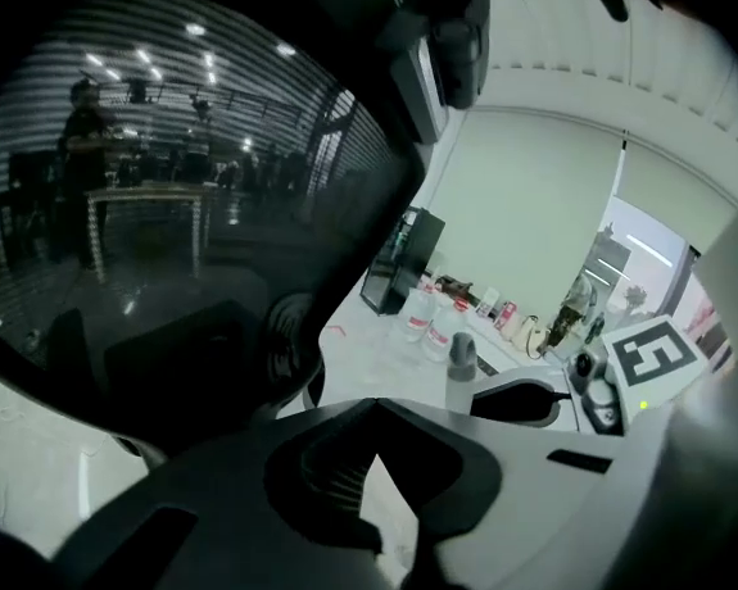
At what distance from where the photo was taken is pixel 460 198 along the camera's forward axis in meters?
2.004

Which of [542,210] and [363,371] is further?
[542,210]

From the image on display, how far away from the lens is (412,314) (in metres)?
1.615

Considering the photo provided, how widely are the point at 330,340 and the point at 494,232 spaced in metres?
1.889

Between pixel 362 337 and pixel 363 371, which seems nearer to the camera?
pixel 363 371

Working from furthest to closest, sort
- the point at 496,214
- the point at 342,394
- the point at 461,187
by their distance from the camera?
1. the point at 461,187
2. the point at 496,214
3. the point at 342,394

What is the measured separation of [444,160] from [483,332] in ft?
6.746

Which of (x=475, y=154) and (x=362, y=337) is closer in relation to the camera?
(x=362, y=337)

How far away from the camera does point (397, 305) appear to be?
2.045 metres

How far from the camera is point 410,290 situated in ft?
5.335

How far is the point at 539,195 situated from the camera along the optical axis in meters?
1.370

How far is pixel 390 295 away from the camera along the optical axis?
1.883 meters

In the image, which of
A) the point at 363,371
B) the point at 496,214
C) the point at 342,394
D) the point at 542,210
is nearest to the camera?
the point at 342,394

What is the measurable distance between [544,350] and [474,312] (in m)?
0.807

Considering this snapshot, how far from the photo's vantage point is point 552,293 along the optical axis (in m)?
1.358

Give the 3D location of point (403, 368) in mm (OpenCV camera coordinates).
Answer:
(258, 550, 1371)

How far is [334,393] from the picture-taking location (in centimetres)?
100.0

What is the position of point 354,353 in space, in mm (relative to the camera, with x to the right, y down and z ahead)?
(-103, 421, 1357)

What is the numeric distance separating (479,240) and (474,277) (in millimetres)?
405

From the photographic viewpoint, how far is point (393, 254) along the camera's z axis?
1811 mm

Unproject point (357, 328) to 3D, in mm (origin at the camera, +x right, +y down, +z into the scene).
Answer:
(-100, 292, 1644)

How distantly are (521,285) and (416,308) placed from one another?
1.084 m

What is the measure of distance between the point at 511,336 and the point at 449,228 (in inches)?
53.65
